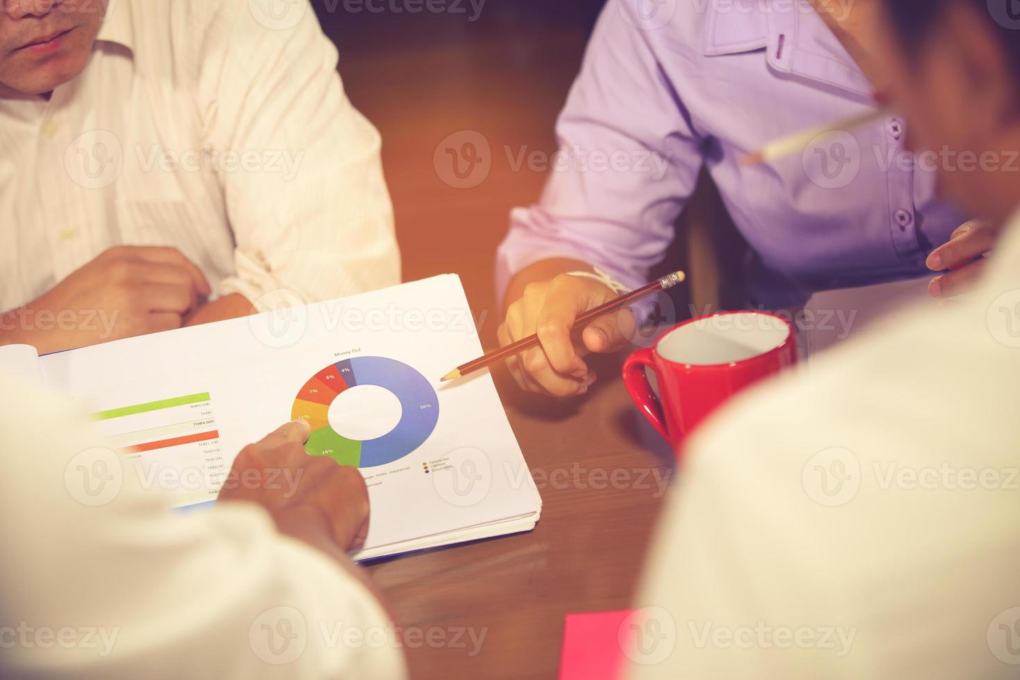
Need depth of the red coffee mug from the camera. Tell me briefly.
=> Its depth is about 51.9 centimetres.
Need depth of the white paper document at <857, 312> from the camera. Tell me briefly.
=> Its depth is about 68.7 centimetres.
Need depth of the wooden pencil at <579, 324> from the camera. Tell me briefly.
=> Its depth is about 66.1 centimetres.
